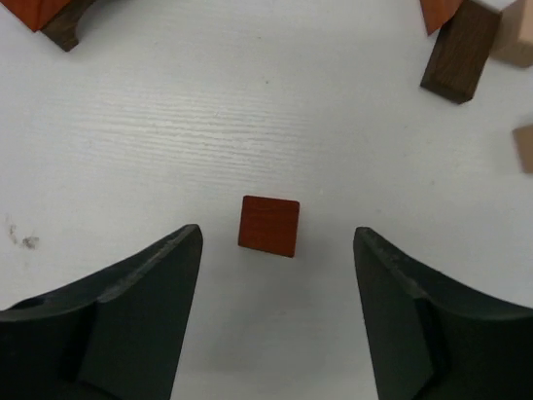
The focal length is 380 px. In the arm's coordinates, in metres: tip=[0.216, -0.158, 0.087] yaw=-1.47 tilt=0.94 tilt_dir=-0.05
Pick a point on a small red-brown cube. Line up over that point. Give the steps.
Small red-brown cube: pixel (269, 226)
Where the gripper would land: (260, 226)
Gap right in the picture ≈ 0.005 m
Gap up in the picture ≈ 0.000 m
Picture right, in the arm's axes = (cos(yaw), sin(yaw)) = (cos(-1.47), sin(-1.47)) = (0.101, -0.995)
Picture up, in the arm's axes = (-sin(yaw), cos(yaw)) = (0.995, 0.101)
Move = gap right · picture right + gap up · picture up = 0.005 · (0.101, -0.995) + 0.000 · (0.995, 0.101) = (0.001, -0.005) m
Goal = tip + move = (0.216, -0.158) + (0.001, -0.005) = (0.217, -0.163) m
Distance to move = √(0.001² + (-0.005)²) = 0.005 m
Lined up before the move (within 0.02 m)? 0.005 < 0.02, so yes
